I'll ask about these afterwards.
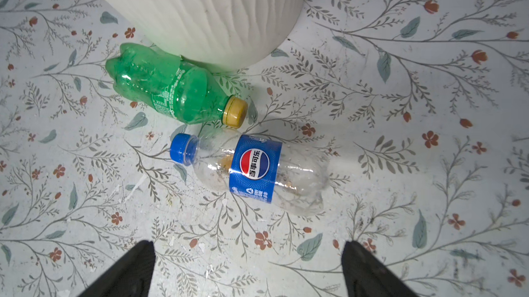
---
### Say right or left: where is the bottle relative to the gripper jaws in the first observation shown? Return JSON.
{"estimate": "left"}

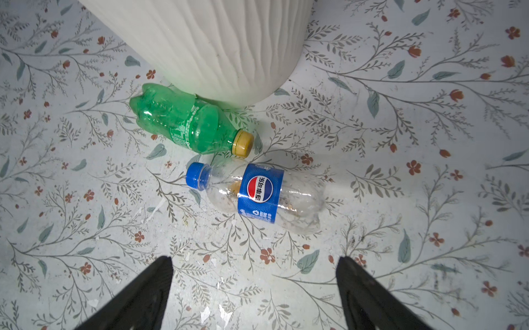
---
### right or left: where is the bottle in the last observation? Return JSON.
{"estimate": "left"}

